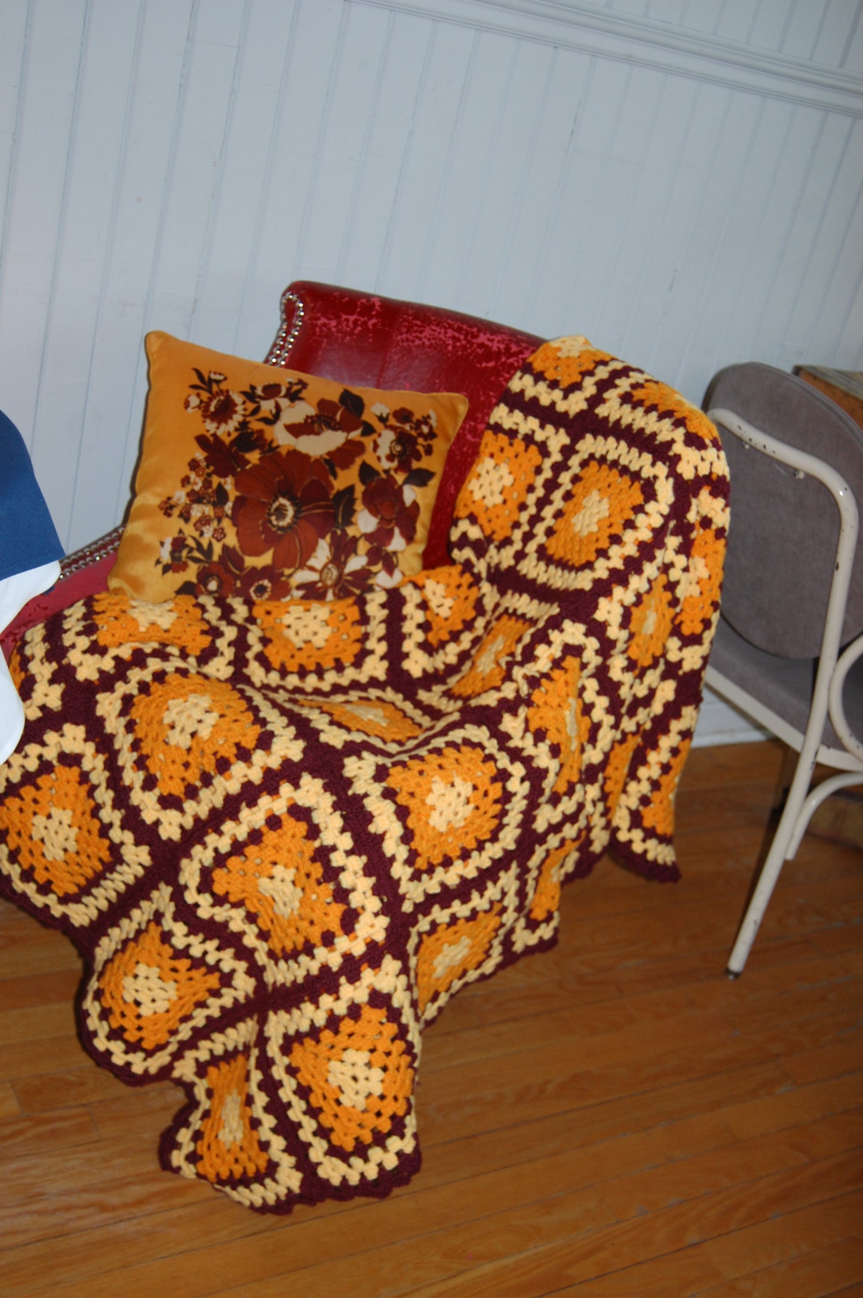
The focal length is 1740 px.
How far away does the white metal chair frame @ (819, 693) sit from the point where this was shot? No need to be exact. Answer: 232 centimeters.
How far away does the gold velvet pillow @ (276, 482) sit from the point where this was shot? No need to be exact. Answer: 218 centimeters.
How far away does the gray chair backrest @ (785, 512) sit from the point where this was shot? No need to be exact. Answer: 233 centimeters.
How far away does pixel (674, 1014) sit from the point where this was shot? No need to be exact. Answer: 242 centimeters.
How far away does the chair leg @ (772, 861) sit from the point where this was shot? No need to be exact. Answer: 245 centimeters.
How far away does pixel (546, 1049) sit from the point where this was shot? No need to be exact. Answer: 231 centimeters.
